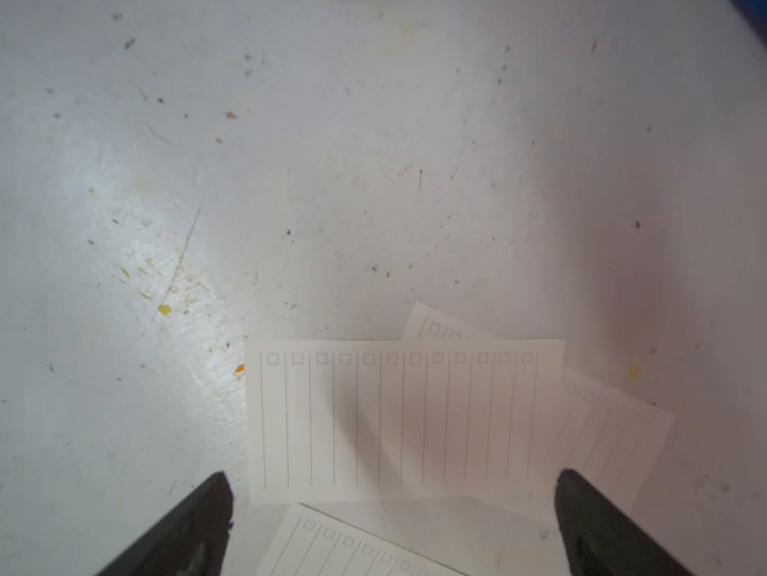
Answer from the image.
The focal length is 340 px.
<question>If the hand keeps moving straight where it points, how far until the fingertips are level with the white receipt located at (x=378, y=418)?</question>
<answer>5.2 cm</answer>
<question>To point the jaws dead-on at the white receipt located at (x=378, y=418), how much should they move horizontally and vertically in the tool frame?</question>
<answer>left: 1.0 cm, down: 2.7 cm</answer>
